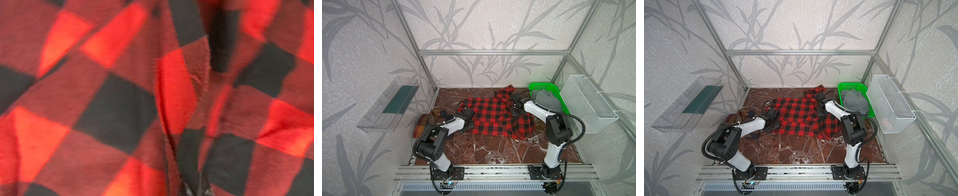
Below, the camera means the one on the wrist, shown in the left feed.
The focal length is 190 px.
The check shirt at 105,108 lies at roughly 12 centimetres from the camera.
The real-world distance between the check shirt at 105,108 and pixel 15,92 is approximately 5 centimetres.
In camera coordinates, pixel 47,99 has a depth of 12 centimetres.
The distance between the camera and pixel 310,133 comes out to 13 centimetres.
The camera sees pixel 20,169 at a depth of 13 centimetres.
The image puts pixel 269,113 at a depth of 13 centimetres.
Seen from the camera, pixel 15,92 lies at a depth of 12 centimetres.
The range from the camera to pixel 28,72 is 12 centimetres.
